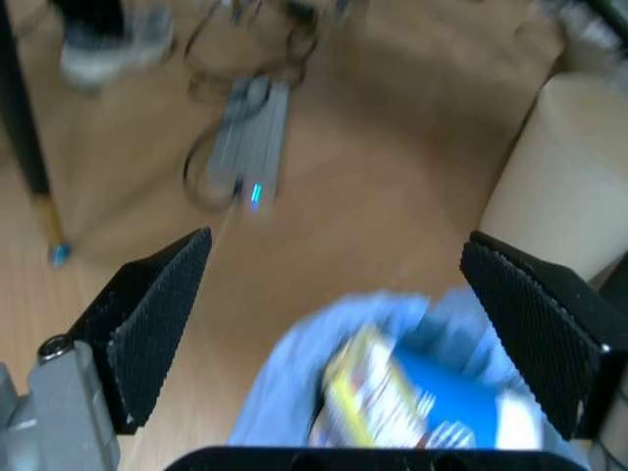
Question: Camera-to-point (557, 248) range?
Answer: 514 mm

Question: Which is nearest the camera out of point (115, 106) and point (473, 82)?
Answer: point (115, 106)

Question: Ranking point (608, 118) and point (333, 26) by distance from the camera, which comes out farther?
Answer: point (333, 26)

